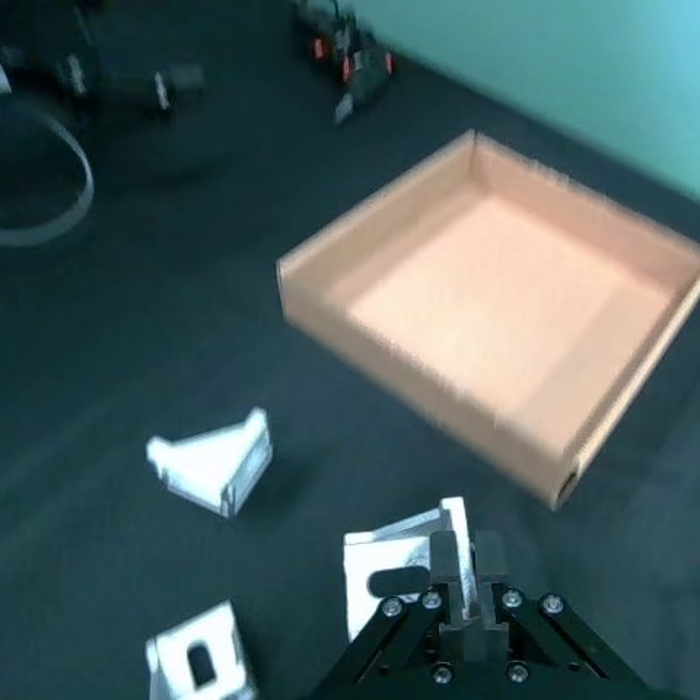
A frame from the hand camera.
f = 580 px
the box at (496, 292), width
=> Somewhere near 20.4cm.
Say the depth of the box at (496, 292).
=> Roughly 39.0cm from the viewpoint.
